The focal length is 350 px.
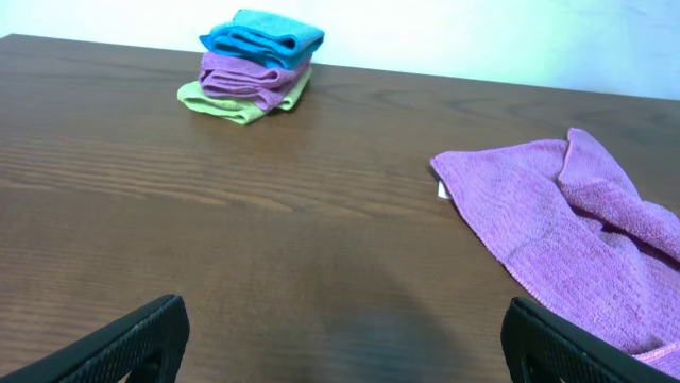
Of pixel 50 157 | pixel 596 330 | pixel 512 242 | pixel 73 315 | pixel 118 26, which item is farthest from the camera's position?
pixel 118 26

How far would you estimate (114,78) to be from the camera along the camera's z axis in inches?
18.98

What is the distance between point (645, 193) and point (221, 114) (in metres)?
0.512

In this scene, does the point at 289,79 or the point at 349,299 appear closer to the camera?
the point at 349,299

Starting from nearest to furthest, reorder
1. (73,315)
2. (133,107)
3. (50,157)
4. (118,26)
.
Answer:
(73,315) < (50,157) < (133,107) < (118,26)

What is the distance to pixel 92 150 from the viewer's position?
361mm

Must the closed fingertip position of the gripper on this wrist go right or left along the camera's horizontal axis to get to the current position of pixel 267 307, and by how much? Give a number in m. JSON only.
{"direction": "left", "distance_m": 0.053}

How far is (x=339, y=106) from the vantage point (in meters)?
0.482

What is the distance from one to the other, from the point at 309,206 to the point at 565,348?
0.894ft

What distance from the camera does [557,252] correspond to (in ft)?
1.034

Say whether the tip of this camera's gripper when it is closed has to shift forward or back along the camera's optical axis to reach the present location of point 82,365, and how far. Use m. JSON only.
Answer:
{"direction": "back", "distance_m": 0.036}

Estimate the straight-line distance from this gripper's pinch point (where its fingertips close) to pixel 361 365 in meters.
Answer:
0.153

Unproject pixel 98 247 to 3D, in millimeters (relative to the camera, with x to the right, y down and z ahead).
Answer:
(-195, 44, 272)

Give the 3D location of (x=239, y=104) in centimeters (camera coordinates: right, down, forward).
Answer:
(-12.6, -10.7, 42.3)

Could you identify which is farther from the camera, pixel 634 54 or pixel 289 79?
pixel 634 54

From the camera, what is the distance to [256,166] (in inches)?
14.44

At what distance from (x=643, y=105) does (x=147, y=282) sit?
2.525 ft

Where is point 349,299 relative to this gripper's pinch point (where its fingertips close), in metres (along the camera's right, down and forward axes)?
(0.006, 0.047, 0.166)

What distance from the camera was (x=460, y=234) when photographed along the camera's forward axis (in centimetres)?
32.2

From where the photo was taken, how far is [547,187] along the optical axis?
1.226 ft

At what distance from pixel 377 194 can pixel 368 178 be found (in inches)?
1.02

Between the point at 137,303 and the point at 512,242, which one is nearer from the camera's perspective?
the point at 137,303

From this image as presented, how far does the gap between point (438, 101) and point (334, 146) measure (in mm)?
209

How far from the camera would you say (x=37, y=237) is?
27.4 centimetres

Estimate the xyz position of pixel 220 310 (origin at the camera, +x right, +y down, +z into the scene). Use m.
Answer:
(-0.087, 0.084, 0.245)

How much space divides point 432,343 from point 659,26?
0.667 metres

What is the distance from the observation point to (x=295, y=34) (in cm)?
43.5
